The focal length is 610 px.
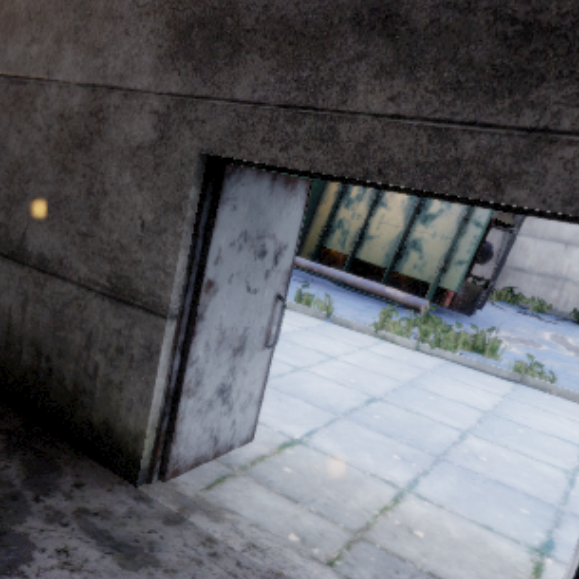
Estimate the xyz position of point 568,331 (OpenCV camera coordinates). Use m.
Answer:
(6.28, 1.04, 15.82)

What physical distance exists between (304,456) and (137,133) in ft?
10.1

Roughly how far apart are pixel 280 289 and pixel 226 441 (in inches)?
49.2

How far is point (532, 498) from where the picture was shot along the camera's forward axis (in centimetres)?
567

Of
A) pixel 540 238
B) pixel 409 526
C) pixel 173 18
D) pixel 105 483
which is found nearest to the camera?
pixel 173 18

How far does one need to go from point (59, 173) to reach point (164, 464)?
2.15m

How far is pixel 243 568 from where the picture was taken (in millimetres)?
3387

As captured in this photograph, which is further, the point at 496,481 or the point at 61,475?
the point at 496,481

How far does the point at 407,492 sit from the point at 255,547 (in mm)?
1891

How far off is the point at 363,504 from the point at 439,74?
3.15 metres

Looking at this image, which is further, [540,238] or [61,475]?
[540,238]

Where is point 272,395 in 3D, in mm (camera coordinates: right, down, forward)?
(-231, 1154, 6580)

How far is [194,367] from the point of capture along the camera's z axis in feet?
13.1

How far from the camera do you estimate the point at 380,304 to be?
1390 cm

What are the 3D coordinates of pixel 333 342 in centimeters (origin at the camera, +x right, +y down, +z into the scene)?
(57, 83, 954)

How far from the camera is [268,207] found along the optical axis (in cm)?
426

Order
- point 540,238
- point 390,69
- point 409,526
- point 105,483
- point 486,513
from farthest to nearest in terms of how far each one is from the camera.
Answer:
point 540,238
point 486,513
point 409,526
point 105,483
point 390,69

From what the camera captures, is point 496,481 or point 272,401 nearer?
point 496,481

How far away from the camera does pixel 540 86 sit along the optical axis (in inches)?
108

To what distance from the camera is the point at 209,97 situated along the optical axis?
3.47 m

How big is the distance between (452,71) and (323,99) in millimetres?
598

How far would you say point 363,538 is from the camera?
4.26 meters

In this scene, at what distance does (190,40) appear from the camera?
138 inches
